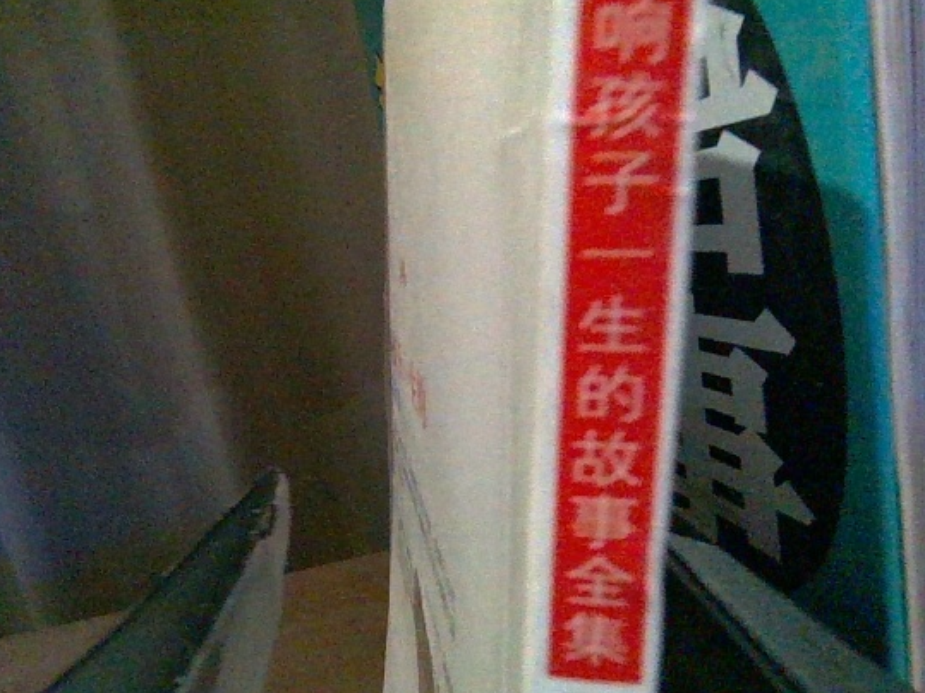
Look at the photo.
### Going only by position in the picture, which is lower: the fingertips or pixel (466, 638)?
pixel (466, 638)

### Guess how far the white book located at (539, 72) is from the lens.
6.5 centimeters

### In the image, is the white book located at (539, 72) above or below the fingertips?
above

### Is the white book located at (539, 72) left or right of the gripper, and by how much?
right by 0.7 centimeters

